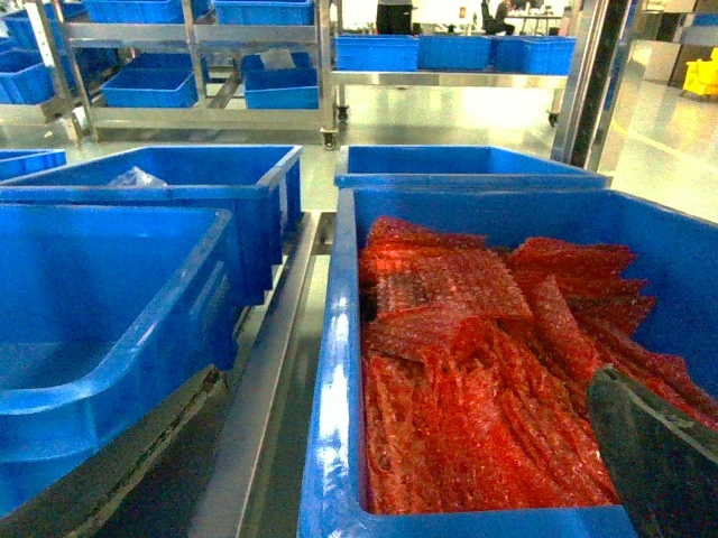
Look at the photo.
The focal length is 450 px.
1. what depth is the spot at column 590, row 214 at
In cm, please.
59.0 cm
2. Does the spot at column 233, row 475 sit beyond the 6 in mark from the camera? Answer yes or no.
yes
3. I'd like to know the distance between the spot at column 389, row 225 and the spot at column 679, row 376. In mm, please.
316 mm
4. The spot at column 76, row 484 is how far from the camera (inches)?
2.7 in
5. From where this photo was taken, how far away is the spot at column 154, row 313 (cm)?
25.7 cm
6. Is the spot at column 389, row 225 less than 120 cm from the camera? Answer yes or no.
yes
